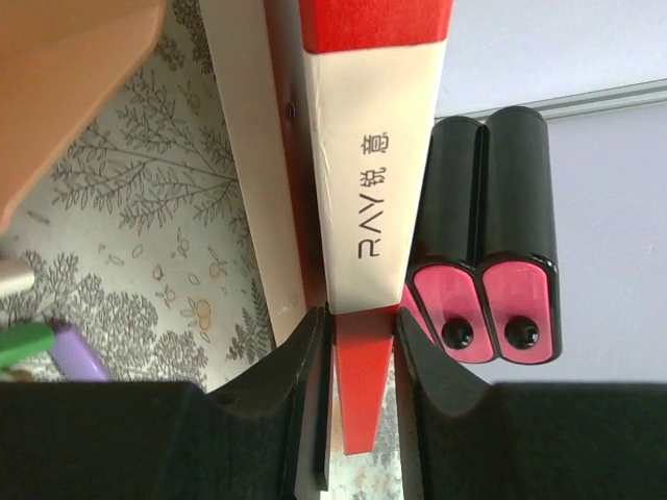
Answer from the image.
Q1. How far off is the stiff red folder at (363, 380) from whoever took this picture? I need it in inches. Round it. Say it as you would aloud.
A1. Six inches

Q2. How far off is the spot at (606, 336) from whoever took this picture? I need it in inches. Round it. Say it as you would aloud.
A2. Twenty-seven inches

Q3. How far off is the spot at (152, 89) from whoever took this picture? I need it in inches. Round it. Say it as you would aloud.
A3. Nine inches

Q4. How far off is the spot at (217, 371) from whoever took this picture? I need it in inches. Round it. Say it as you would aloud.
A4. Ten inches

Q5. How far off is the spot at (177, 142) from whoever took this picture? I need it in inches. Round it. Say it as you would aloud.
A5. Ten inches

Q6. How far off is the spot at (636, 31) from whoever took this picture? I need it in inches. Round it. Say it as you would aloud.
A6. Twenty-two inches

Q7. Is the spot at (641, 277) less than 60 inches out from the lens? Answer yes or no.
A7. Yes

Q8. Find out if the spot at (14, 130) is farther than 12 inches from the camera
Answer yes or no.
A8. No

